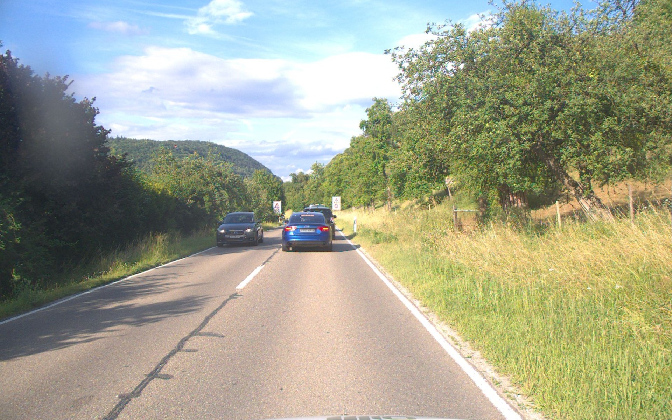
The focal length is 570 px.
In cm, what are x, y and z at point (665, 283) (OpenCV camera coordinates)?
(359, 82, 627)

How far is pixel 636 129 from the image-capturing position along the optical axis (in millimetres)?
15737

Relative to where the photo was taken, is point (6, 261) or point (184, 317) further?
point (6, 261)

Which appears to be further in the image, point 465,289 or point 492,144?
point 492,144

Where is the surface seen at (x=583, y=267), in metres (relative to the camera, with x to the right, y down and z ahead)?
(3.77, 0.91, 8.81)

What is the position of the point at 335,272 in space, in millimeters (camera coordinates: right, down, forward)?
(-141, 1525, 13723)

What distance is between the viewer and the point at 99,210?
2038 centimetres

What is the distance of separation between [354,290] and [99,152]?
12.4 metres

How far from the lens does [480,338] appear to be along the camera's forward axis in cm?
661

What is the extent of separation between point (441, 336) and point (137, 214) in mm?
21503

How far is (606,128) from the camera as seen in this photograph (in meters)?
13.9

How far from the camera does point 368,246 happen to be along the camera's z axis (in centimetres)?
2247

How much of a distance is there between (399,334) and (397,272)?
20.4 ft

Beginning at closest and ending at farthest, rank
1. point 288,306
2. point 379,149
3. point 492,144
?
point 288,306 < point 492,144 < point 379,149

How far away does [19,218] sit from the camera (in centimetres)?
1753

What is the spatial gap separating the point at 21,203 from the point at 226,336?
11.5 meters

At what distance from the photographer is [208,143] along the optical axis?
146ft

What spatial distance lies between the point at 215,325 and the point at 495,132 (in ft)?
27.4

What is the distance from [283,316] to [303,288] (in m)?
2.91

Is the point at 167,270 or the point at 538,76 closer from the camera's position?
the point at 538,76

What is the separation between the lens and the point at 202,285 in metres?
11.5

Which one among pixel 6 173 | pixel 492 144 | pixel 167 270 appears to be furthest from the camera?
pixel 6 173

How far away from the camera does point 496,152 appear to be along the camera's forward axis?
1205 centimetres
